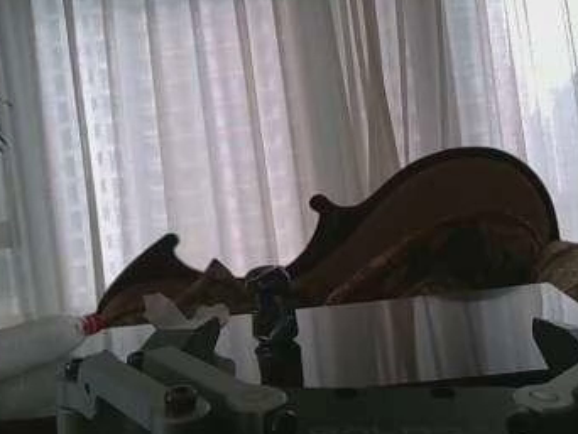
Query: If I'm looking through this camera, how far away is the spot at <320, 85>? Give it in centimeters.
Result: 284.5 cm.
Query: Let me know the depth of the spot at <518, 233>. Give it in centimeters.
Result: 195.0 cm.
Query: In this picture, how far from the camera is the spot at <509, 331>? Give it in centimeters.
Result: 78.3 cm.
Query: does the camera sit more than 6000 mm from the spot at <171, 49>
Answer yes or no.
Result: No.
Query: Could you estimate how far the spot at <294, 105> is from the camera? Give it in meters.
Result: 2.864 m.
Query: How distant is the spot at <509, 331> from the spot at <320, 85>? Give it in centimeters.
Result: 218.5 cm.
